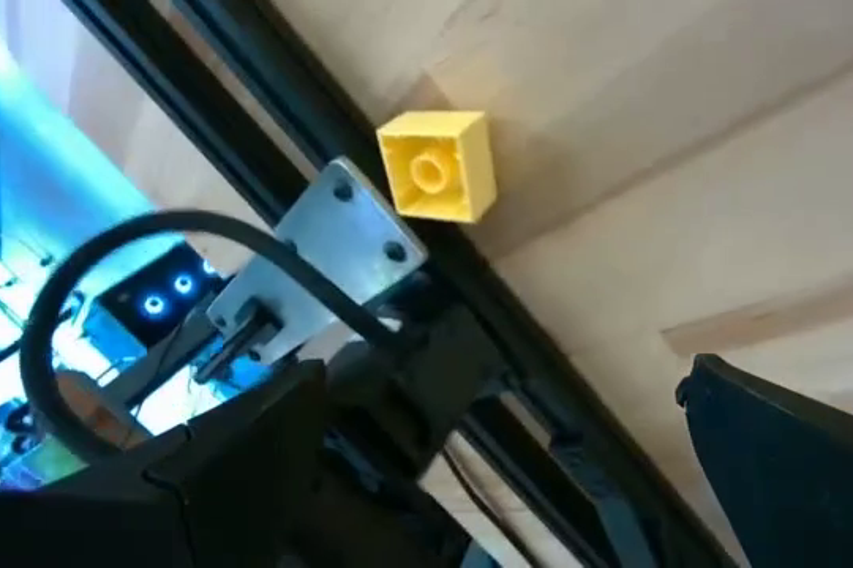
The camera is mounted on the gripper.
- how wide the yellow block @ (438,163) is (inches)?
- I'd say 1.5 inches.
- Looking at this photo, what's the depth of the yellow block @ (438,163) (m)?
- That's 0.166 meters.
